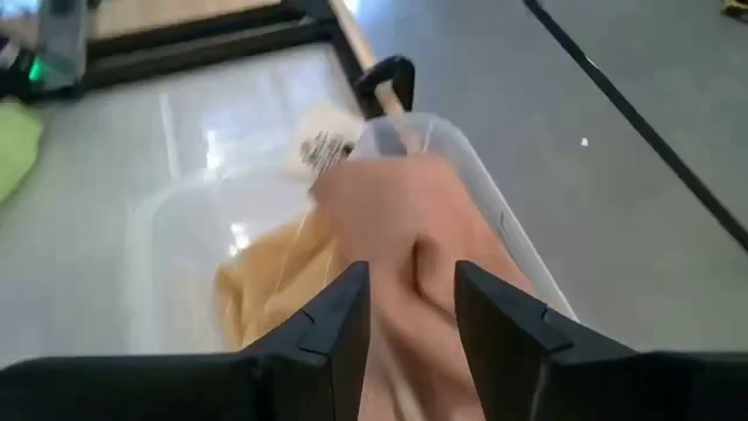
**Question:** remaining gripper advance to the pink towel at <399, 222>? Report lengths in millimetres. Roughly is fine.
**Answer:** Approx. 90 mm.

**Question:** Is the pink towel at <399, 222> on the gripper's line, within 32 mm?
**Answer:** Yes.

